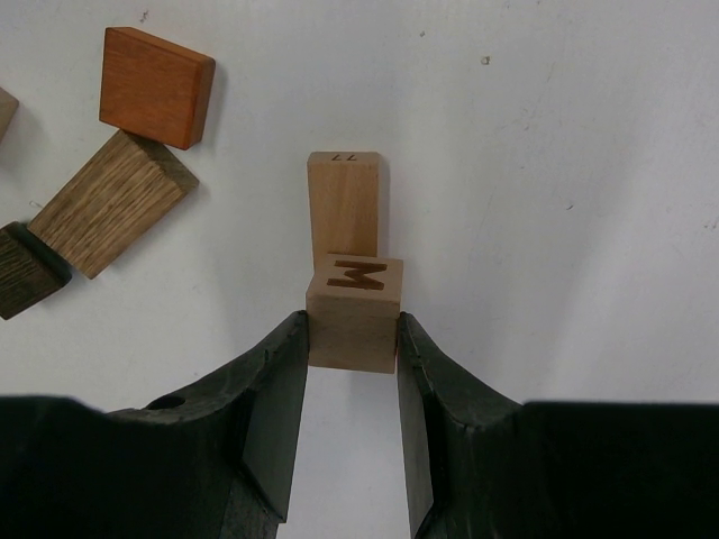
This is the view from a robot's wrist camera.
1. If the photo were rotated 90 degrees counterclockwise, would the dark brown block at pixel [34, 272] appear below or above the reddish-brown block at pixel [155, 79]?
Below.
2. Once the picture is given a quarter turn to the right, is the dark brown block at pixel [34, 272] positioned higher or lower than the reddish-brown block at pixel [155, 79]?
Higher.
